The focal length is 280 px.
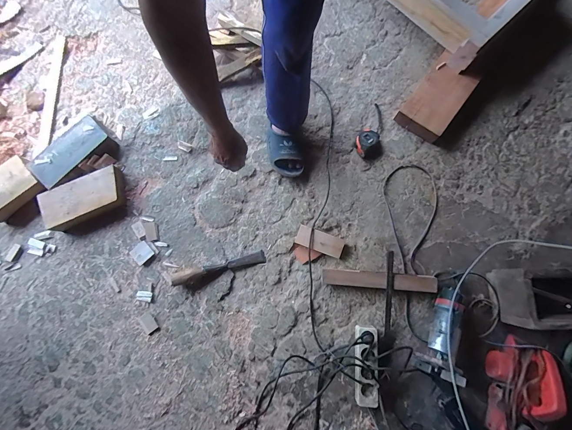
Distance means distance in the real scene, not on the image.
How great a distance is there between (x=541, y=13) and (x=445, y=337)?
3.898 ft

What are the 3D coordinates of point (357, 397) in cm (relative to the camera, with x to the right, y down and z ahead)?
(19.3, 49.4, 75.1)

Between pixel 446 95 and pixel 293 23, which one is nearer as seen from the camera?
pixel 293 23

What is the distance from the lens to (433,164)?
91.4 cm

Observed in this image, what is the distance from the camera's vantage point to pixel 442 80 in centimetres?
90.3

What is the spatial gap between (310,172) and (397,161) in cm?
29.2

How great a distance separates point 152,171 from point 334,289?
702 millimetres

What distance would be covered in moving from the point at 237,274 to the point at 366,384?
47.4 cm

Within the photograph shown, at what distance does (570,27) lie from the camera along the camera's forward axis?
0.983m

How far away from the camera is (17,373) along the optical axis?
0.802 meters

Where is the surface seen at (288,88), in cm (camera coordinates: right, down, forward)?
(0.6, -30.8, 67.7)

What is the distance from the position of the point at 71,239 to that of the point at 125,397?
19.93 inches

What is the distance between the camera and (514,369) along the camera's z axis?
0.718 meters

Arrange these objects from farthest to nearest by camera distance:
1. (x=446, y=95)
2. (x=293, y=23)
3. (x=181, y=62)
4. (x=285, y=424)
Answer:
1. (x=446, y=95)
2. (x=285, y=424)
3. (x=293, y=23)
4. (x=181, y=62)

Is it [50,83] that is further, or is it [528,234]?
[50,83]

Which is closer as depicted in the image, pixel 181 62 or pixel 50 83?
pixel 181 62

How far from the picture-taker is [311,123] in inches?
37.77

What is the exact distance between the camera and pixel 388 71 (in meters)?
0.983

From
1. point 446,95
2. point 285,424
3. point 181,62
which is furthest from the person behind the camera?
point 446,95

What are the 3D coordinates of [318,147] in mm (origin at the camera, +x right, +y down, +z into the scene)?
(112, -229, 947)

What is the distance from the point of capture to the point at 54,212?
33.17 inches

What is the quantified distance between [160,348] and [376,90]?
42.87 inches

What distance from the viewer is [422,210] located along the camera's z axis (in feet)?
2.875
